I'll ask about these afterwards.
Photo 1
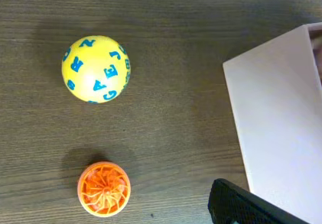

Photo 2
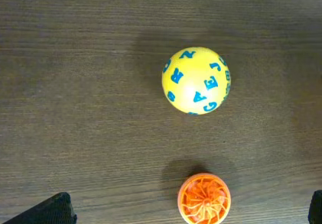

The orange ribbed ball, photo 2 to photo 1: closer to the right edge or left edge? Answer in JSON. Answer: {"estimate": "left edge"}
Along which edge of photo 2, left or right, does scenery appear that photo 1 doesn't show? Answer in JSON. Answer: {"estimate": "left"}
